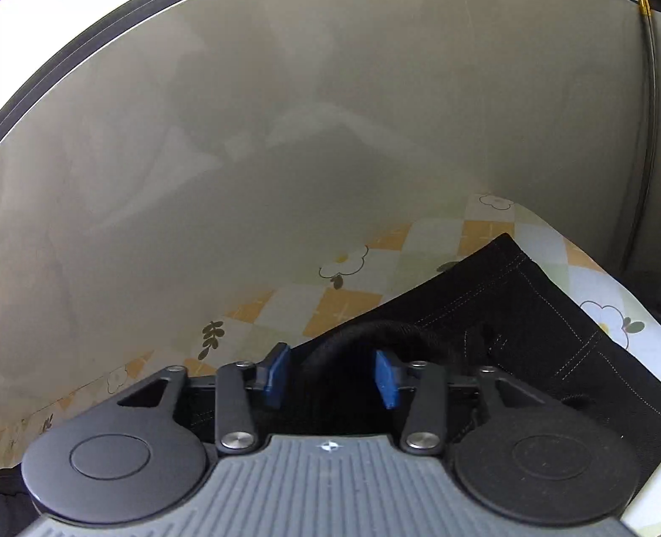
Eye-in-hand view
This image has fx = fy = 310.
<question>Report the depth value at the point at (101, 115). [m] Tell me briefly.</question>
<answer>It's roughly 0.153 m from the lens.</answer>
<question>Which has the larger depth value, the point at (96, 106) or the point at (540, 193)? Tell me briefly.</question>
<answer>The more distant is the point at (540, 193).</answer>
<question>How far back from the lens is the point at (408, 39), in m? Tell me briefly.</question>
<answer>The camera is 0.196 m from the point at (408, 39).</answer>
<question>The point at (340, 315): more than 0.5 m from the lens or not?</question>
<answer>no</answer>
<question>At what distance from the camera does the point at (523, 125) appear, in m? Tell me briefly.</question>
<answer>I'd say 0.282 m.</answer>
